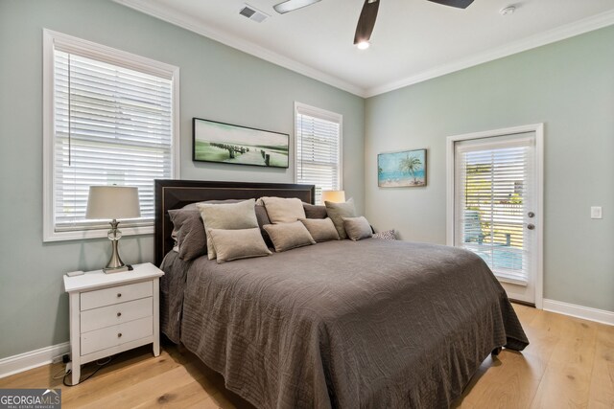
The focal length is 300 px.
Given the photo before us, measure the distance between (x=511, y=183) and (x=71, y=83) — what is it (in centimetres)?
437

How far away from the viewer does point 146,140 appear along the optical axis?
2.68m

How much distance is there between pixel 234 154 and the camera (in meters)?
3.24

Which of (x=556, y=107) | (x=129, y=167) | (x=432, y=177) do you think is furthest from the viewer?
(x=432, y=177)

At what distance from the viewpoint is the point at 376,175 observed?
4.71 metres

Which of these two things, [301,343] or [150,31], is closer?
[301,343]

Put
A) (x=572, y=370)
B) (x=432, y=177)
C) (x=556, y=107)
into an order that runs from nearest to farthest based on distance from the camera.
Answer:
(x=572, y=370)
(x=556, y=107)
(x=432, y=177)

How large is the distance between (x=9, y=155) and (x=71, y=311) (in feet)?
3.78

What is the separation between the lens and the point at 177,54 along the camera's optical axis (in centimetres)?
280

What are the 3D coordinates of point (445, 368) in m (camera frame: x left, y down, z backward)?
(-0.75, 0.89, -1.63)

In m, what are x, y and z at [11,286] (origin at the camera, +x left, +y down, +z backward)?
(2.03, 0.57, -2.07)

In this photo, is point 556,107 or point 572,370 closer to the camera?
point 572,370

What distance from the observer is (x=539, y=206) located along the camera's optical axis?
321 centimetres

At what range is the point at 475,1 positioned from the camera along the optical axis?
8.50 ft

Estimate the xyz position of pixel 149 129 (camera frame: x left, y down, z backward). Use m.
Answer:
(1.42, -0.67, -2.70)

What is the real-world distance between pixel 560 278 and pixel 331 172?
2.91m

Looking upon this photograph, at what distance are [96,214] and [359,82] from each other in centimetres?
381

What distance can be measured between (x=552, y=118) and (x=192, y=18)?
3759 millimetres

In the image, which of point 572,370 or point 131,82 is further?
point 131,82

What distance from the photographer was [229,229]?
2.31 metres

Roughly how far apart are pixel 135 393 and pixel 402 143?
4094 mm

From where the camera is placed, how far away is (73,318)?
1921mm

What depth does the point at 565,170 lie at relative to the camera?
3064 mm
